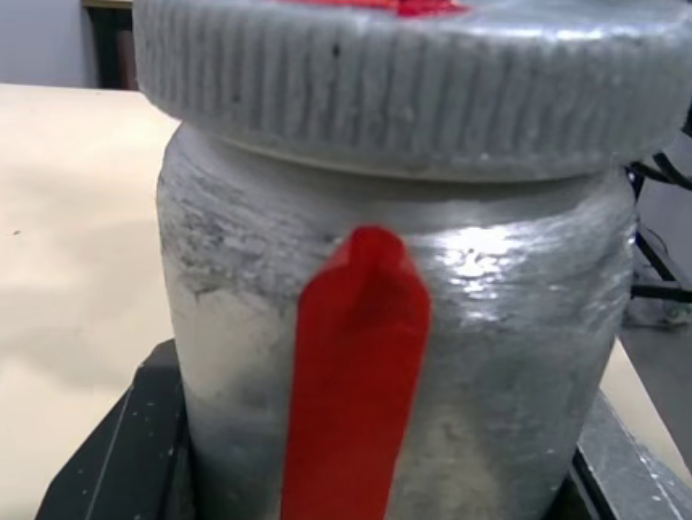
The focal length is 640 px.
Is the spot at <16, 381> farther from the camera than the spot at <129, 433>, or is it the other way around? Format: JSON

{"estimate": "spot at <16, 381>"}

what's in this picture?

A close-up of a silvery-grey jar with a ridged lid and a red strip down its front, held between dark gripper fingers over a pale tabletop.

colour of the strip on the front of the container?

red

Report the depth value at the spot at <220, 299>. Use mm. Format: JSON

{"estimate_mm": 56}

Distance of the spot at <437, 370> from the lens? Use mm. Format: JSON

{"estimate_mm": 54}

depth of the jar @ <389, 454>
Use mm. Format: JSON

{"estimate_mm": 55}

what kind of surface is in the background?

a pale cream tabletop

